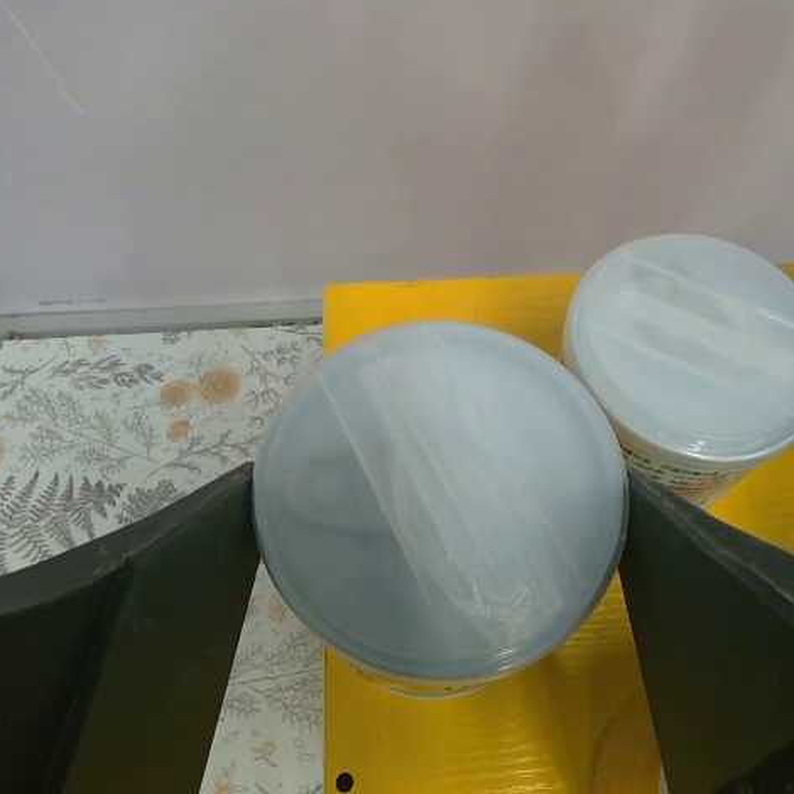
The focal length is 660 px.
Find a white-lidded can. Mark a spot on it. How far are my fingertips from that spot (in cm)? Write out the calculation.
Where the fingertips would meet: pixel (431, 479), depth ≈ 14.9 cm
White-lidded can: pixel (698, 345), depth ≈ 16.6 cm
Ahead = object depth - fingertip depth = 16.6 - 14.9 = 1.7 cm
Right of the fingertips ≈ 6.7 cm
Down from the fingertips ≈ -3.2 cm
Total distance = √(ahead² + right² + down²) = √(1.7² + 6.7² + (-3.2)²) = 7.6 cm
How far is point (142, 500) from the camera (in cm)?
56.9
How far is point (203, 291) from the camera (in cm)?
64.9
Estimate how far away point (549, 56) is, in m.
0.45
